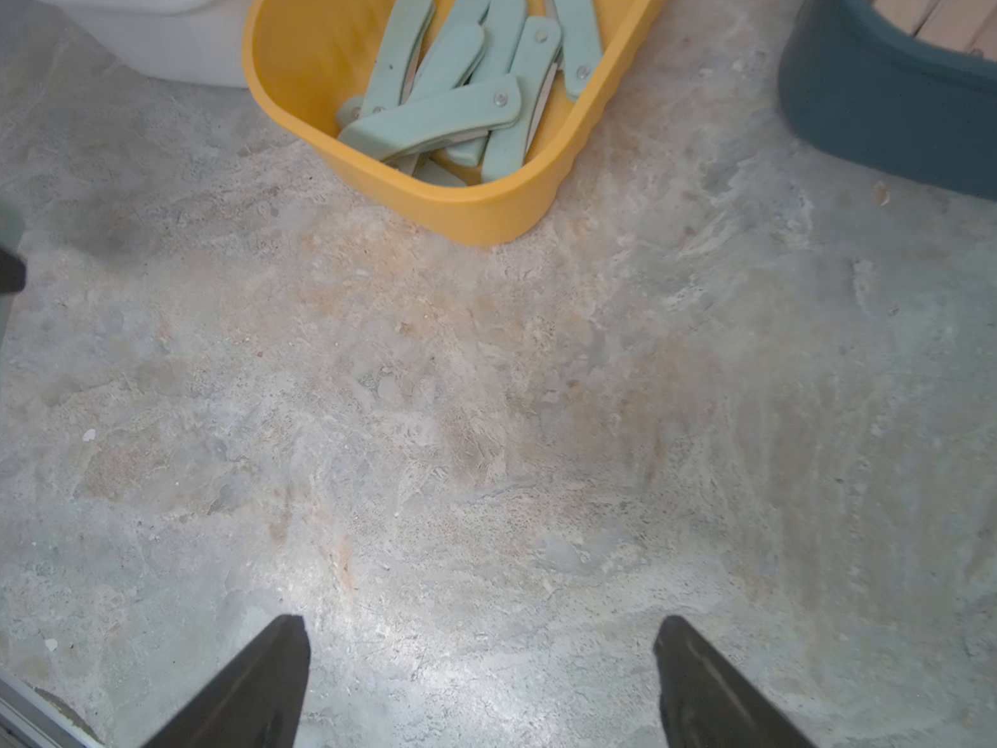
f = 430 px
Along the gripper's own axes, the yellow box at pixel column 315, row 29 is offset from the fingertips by nine centimetres left, fifteen centimetres up and twenty-two centimetres forward.
